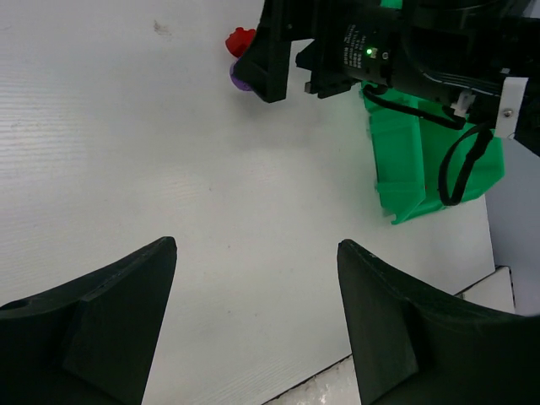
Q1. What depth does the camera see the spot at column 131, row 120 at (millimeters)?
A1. 326 millimeters, roughly.

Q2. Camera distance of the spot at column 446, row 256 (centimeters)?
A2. I'd estimate 59.3 centimeters.

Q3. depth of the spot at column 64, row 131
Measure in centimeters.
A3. Approximately 29.5 centimeters.

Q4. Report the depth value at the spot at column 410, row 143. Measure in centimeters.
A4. 44.0 centimeters, roughly.

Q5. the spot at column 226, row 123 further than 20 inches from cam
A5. No

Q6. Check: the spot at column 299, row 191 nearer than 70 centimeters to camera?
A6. Yes

